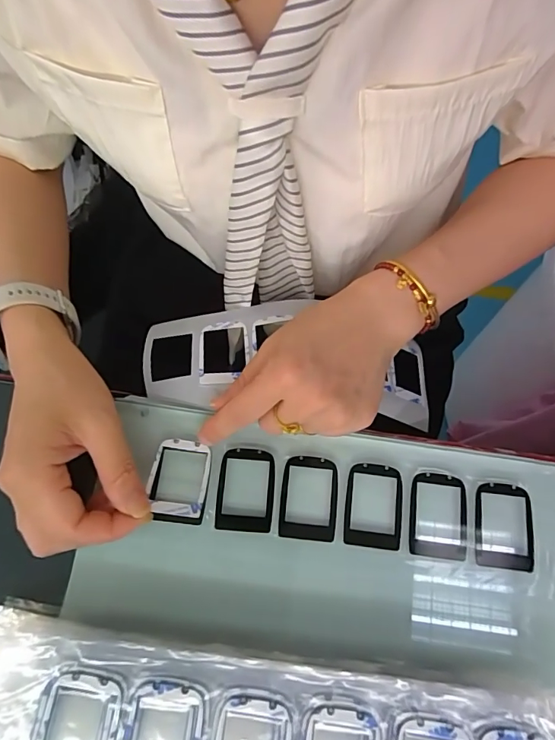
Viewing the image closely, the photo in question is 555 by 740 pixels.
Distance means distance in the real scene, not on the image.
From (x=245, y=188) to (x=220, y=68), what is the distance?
0.058 metres

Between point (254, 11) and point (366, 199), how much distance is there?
0.342 ft

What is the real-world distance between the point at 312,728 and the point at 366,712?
2.7 centimetres

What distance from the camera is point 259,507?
0.929 feet

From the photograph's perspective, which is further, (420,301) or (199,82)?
(420,301)

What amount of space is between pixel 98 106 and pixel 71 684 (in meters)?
0.296

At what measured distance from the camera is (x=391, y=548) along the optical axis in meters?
0.279

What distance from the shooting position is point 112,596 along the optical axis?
26.8 cm

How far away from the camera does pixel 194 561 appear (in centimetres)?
27.1

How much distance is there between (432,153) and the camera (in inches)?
9.24

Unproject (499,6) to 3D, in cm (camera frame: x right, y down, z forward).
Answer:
(9.3, -15.3, 18.6)

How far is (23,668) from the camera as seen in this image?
0.215m

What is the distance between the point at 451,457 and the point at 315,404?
11.3cm

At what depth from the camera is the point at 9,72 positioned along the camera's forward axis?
269mm

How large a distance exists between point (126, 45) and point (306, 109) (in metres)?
0.093

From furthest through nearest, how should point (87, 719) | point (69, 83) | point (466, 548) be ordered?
point (466, 548) → point (69, 83) → point (87, 719)

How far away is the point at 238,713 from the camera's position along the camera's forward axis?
21.2 centimetres

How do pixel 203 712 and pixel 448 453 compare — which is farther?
pixel 448 453

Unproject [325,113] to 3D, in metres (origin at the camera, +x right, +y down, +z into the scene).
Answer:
(0.023, -0.127, 0.218)

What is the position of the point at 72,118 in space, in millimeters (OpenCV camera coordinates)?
(-120, -147, 259)

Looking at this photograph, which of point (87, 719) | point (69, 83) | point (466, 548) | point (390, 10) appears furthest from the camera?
point (466, 548)

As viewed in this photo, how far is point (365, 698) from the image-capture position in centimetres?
21.5
